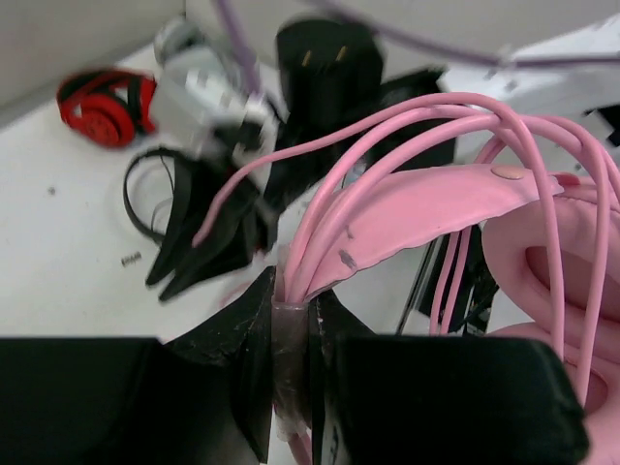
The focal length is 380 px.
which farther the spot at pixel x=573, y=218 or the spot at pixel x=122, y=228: the spot at pixel x=122, y=228
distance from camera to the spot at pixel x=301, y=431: 11.5 centimetres
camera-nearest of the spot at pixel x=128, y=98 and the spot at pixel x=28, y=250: the spot at pixel x=28, y=250
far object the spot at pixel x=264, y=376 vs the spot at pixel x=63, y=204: the spot at pixel x=63, y=204
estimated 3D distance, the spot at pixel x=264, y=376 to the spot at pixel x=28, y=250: 54.1 centimetres
